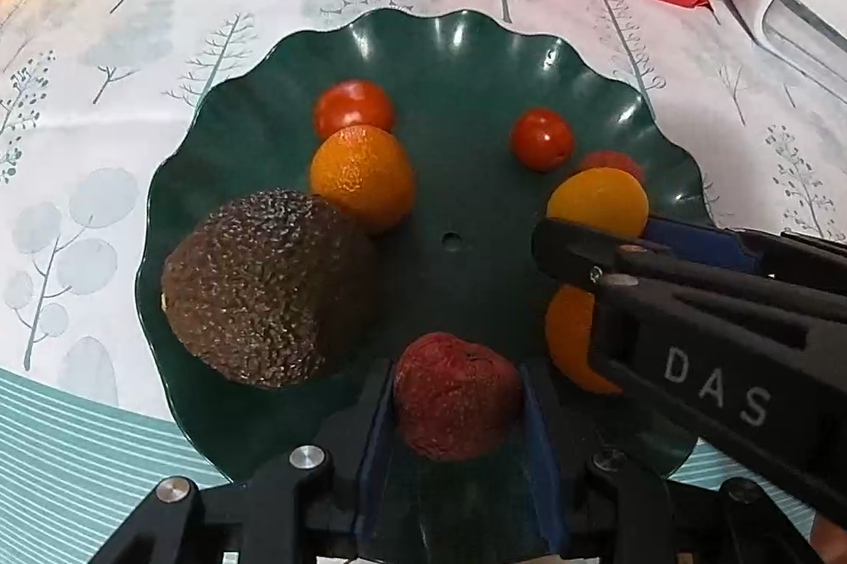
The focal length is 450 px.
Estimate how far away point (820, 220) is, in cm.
24.1
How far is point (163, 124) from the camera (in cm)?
18.6
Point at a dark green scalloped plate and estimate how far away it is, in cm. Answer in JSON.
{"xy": [459, 76], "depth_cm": 20.7}
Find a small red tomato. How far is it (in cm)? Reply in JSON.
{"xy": [541, 139], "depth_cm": 18.4}
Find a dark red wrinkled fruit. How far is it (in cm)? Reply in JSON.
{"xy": [455, 393], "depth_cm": 10.0}
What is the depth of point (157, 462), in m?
0.130
